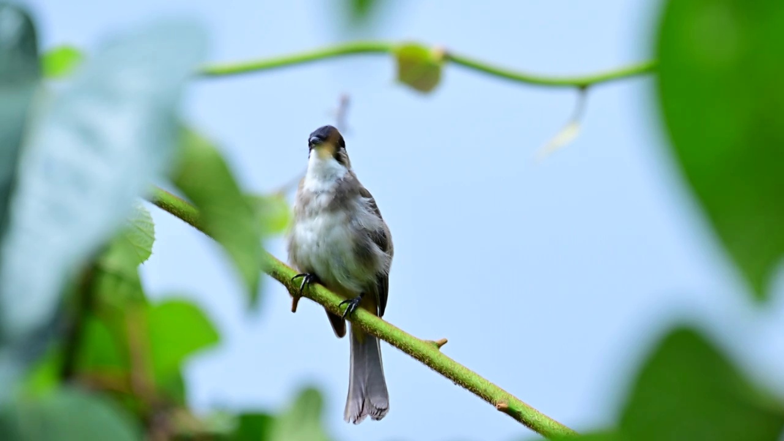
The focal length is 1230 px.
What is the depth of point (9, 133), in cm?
29.9
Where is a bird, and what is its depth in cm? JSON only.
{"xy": [343, 260], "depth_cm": 71.5}
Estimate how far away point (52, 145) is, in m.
0.299
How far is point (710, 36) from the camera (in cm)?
28.4
